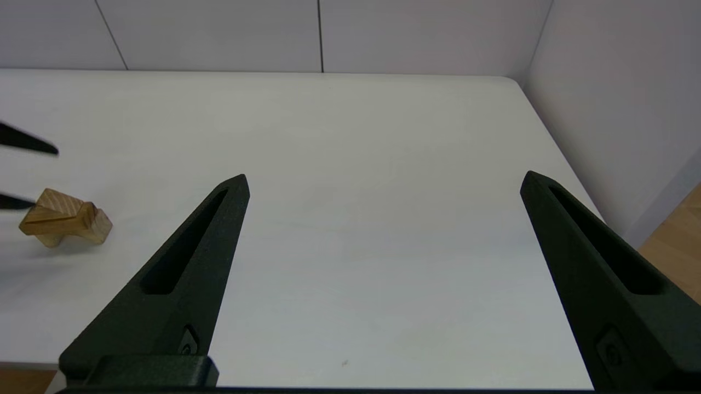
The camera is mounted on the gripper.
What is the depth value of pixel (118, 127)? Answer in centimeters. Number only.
55
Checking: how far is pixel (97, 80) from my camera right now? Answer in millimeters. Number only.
659
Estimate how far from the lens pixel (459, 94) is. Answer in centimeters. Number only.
63
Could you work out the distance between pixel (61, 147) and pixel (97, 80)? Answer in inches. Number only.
9
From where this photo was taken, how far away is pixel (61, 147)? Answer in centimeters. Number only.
51
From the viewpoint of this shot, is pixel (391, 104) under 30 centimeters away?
no
